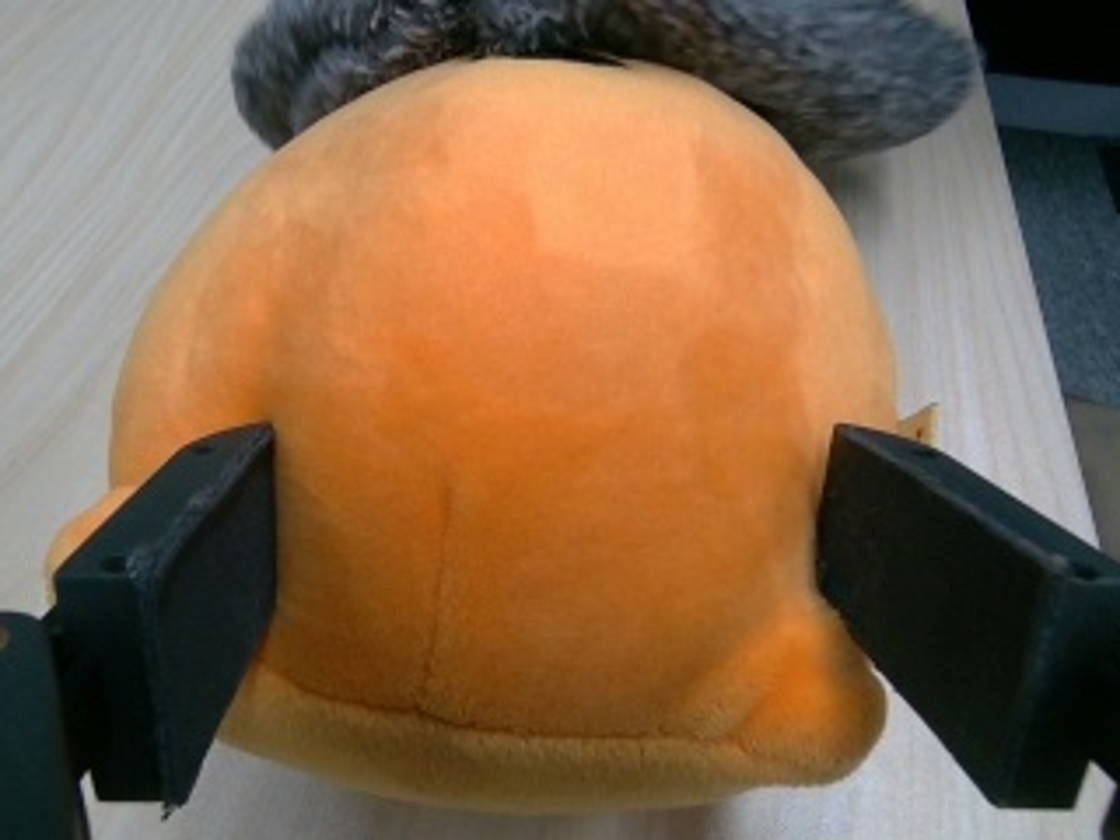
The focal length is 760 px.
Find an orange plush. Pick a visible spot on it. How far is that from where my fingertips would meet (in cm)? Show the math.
Where the fingertips would meet: at (547, 470), depth ≈ 11.4 cm
Orange plush: at (523, 292), depth ≈ 8.1 cm
Forward = object depth - fingertip depth = 8.1 - 11.4 = -3.3 cm
Right of the fingertips ≈ -0.5 cm
Down from the fingertips ≈ -2.1 cm
Total distance = √(forward² + right² + down²) = √((-3.3)² + (-0.5)² + (-2.1)²) = 3.9 cm
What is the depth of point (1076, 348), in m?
1.007
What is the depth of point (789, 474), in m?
0.088
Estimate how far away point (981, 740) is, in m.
0.068
